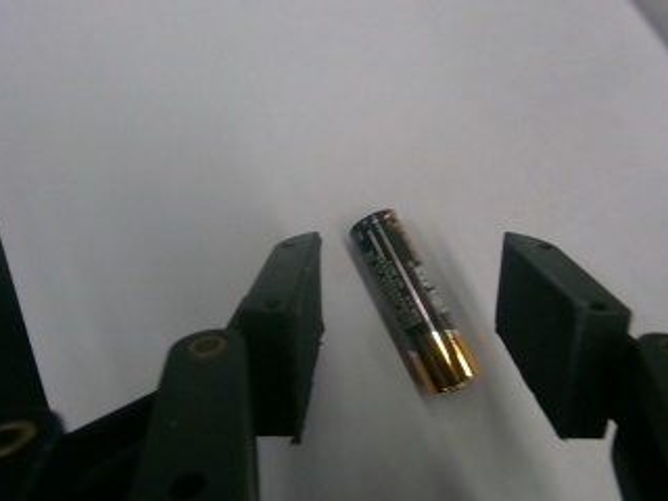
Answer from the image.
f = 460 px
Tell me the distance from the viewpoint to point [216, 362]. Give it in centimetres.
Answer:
Around 6.6 centimetres.
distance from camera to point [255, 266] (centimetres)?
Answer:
Around 13.6 centimetres.
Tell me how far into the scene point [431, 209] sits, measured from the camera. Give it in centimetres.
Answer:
I'd estimate 13.3 centimetres.
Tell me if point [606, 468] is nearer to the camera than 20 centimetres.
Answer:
yep
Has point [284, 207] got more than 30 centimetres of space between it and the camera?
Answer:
nope
